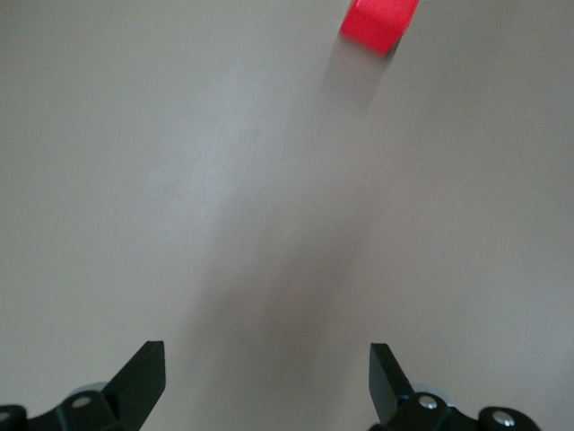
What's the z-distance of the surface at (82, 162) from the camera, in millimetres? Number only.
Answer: 284
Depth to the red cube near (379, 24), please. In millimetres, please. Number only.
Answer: 291
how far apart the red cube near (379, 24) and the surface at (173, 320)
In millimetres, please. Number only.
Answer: 304
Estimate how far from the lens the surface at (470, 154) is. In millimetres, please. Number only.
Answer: 340
